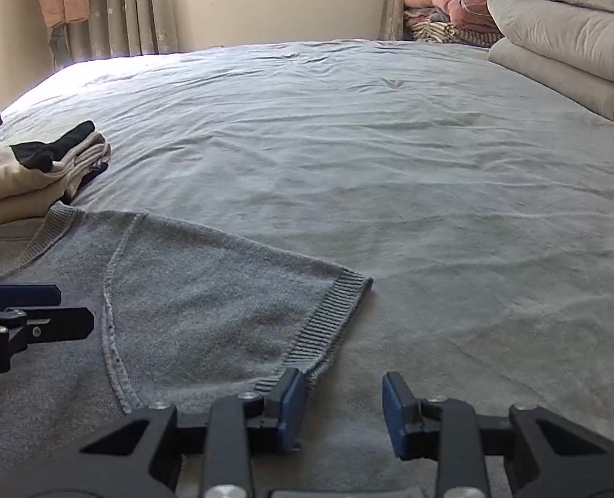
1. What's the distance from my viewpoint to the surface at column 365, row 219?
31.9 cm
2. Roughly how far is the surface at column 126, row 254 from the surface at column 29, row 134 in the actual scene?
62.1 cm
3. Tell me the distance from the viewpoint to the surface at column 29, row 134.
66.5 cm
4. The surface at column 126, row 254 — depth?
29.0 cm
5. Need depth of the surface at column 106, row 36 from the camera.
193.8 cm
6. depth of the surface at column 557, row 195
35.7 cm
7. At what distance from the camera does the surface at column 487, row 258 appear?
27.4 cm
